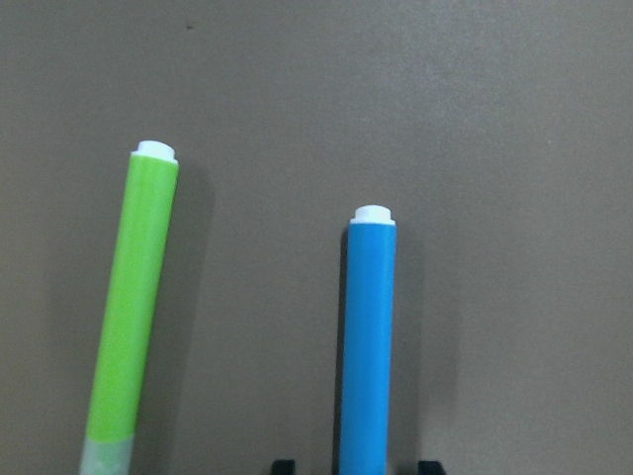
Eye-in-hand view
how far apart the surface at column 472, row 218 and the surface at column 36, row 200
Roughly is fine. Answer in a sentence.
The segment joining the surface at column 472, row 218 and the surface at column 36, row 200 has a length of 6 in.
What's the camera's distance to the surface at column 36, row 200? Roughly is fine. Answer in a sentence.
In camera coordinates, the surface at column 36, row 200 has a depth of 6 in.
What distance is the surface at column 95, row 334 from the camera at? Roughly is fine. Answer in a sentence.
The camera sees the surface at column 95, row 334 at a depth of 6 in.
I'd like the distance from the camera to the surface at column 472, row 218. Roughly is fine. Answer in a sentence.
The depth of the surface at column 472, row 218 is 6 in.
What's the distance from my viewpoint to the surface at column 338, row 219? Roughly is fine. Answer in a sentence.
Seen from the camera, the surface at column 338, row 219 lies at a depth of 6 in.
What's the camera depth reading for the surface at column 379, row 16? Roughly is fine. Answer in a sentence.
The distance between the lens and the surface at column 379, row 16 is 6 in.
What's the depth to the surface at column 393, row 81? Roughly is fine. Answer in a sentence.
Looking through the camera, the surface at column 393, row 81 is about 6 in away.
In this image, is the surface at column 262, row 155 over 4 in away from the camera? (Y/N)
Y.
